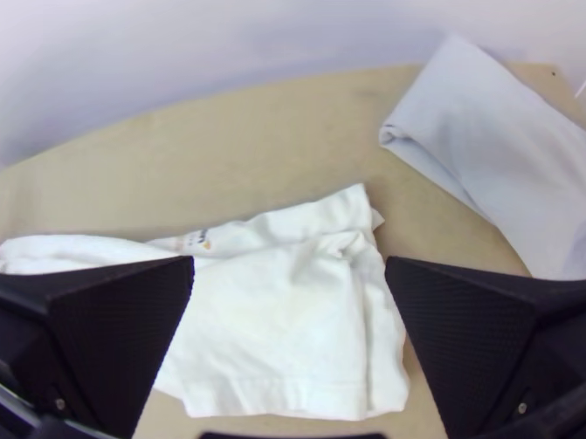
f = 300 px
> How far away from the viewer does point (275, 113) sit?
12.8 inches
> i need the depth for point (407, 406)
8.6 inches
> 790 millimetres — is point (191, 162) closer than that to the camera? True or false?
true
